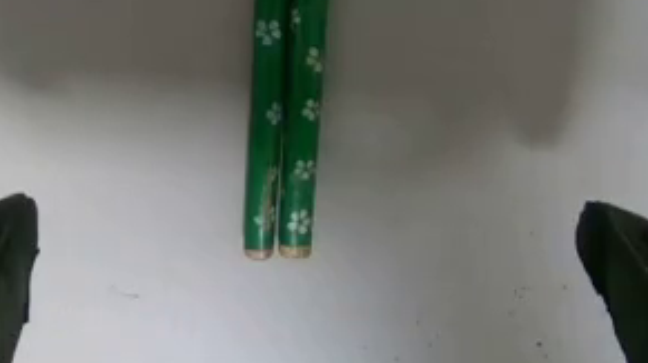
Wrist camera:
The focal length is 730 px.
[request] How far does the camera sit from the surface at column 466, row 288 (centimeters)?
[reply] Somewhere near 16.5 centimeters.
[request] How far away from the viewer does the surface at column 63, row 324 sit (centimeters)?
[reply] Approximately 16.5 centimeters.
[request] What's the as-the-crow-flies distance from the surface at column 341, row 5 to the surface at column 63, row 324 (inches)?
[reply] It comes to 3.8 inches.
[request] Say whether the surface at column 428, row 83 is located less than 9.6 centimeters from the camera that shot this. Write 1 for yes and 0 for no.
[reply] 0
